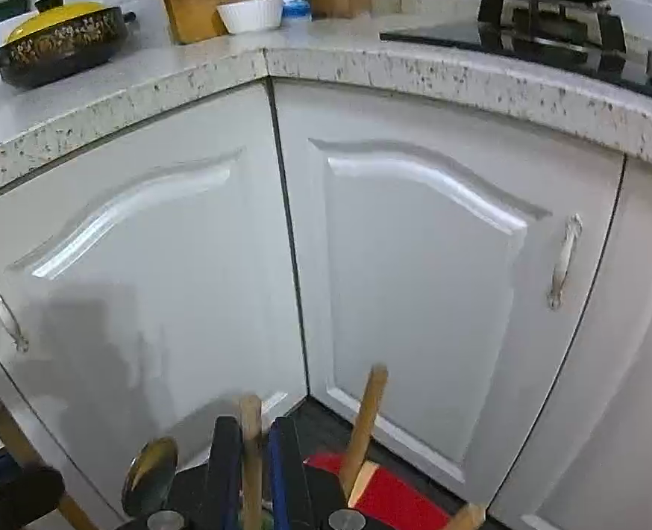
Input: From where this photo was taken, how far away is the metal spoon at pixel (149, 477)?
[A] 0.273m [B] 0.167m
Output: B
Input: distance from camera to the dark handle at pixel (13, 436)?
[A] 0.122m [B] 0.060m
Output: A
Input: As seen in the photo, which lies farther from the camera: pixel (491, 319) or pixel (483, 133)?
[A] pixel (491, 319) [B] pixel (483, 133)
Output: A
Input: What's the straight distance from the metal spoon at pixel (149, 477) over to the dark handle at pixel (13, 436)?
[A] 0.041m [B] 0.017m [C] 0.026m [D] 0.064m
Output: D
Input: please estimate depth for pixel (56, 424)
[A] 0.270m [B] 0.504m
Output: B
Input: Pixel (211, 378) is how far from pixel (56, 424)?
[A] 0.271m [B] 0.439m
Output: A
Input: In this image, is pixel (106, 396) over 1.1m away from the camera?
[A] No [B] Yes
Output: A
